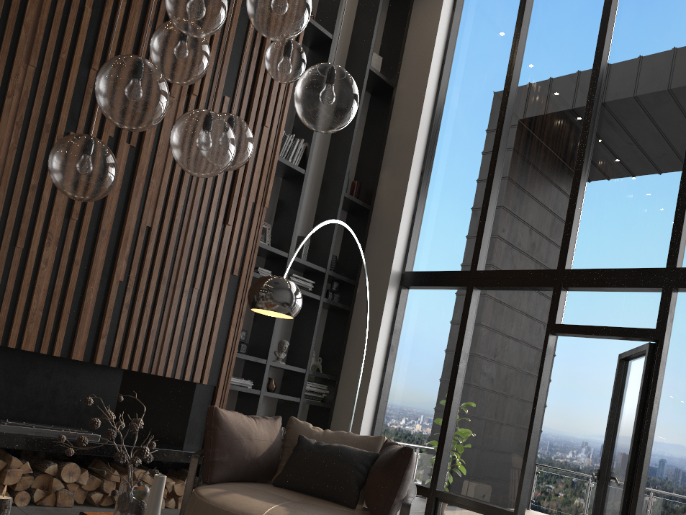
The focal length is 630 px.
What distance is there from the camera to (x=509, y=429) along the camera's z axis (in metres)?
5.28

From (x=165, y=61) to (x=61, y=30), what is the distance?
233 cm

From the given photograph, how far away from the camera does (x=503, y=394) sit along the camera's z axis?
5424 mm

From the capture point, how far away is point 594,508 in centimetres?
515

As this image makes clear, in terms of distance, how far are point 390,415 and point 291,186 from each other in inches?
96.4

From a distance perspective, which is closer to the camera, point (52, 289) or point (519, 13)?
point (52, 289)

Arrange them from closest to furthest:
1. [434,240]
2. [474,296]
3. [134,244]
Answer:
[134,244] < [474,296] < [434,240]

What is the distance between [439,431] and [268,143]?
9.90 feet

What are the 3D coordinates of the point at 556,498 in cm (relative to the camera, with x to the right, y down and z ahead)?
(331, 368, 927)

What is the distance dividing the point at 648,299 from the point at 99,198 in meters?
4.11

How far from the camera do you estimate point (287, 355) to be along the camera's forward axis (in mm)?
6398

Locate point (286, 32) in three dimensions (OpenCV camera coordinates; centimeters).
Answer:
(-19, -74, 226)

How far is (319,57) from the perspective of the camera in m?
6.58

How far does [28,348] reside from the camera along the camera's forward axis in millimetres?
4162

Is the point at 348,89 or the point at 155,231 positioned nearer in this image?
the point at 348,89

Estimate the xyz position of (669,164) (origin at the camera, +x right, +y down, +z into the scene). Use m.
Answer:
(2.54, -0.70, 5.12)

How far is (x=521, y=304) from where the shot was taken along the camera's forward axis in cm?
560

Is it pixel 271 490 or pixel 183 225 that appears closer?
pixel 271 490

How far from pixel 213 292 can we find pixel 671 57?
13.6 ft

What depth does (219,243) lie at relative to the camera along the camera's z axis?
5.31 meters

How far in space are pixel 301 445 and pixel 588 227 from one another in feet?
9.94

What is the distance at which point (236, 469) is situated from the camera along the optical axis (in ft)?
13.1

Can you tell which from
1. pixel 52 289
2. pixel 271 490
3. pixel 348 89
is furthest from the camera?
pixel 52 289
